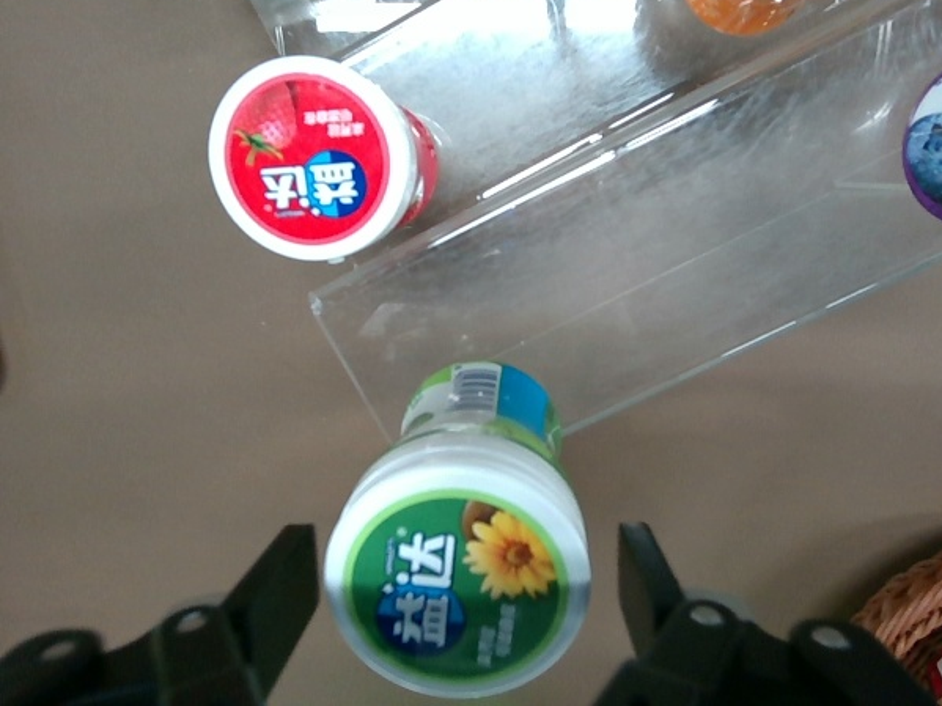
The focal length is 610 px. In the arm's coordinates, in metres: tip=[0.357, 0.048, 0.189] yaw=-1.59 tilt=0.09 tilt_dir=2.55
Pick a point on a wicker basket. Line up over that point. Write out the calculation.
Wicker basket: pixel (928, 604)
Going straight down, the gripper lands at: (472, 537)
Error right in the picture: about 0.221 m
Error up in the picture: about -0.130 m
Picture right, in the arm's axes = (cos(yaw), sin(yaw)) = (cos(-1.59), sin(-1.59)) = (-0.019, -1.000)
Picture up, in the arm's axes = (-sin(yaw), cos(yaw)) = (1.000, -0.019)
Move = error right * picture right + error up * picture up = 0.221 * (-0.019, -1.000) + (-0.130) * (1.000, -0.019) = (-0.134, -0.219) m
Target = tip + move = (0.357, 0.048) + (-0.134, -0.219) = (0.223, -0.171) m
Distance to move = sqrt((-0.134)^2 + (-0.219)^2) = 0.257 m
Already lined up (within 0.02 m)? 0.257 >= 0.02, so no
